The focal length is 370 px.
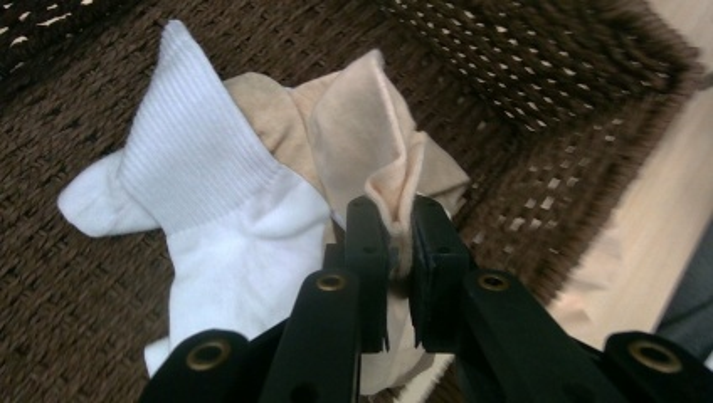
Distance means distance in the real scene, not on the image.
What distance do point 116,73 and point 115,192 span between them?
73 mm

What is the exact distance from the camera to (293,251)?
20.5 centimetres

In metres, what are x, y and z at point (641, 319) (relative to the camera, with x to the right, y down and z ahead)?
(0.220, 0.092, 0.280)

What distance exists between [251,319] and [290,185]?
74 mm

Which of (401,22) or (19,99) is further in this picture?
(401,22)

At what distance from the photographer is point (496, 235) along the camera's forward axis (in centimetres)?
18.4

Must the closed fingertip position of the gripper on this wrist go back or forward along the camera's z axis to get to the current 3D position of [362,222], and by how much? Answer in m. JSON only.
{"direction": "back", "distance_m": 0.022}

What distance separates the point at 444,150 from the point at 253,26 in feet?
0.486

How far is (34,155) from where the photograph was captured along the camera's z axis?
19.1cm

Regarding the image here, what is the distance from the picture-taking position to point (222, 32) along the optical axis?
0.224 metres

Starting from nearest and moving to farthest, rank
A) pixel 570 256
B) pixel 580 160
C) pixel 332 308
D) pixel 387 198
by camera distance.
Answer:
1. pixel 332 308
2. pixel 387 198
3. pixel 570 256
4. pixel 580 160

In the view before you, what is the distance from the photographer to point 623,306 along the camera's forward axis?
0.911 feet

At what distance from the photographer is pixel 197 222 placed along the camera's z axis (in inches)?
7.57

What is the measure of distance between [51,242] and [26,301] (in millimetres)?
30

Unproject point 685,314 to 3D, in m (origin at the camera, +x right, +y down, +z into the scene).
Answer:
(0.335, 0.116, 0.370)

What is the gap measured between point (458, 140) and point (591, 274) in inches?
5.79

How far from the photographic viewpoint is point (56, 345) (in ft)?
0.599

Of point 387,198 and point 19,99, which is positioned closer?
point 387,198

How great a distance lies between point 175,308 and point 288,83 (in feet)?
0.478

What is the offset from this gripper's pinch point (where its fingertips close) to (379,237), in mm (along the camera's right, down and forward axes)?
(-4, 1, -29)

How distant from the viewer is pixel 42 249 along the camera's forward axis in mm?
186

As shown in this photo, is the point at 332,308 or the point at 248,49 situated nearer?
the point at 332,308

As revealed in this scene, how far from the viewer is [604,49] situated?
0.173 m

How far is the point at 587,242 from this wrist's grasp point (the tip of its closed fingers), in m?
0.082

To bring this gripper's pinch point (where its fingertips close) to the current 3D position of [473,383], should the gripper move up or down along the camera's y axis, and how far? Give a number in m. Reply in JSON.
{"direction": "down", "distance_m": 0.028}

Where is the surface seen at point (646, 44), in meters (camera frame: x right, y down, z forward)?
(0.127, -0.069, 0.159)

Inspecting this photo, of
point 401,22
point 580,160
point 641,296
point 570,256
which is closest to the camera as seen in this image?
point 570,256
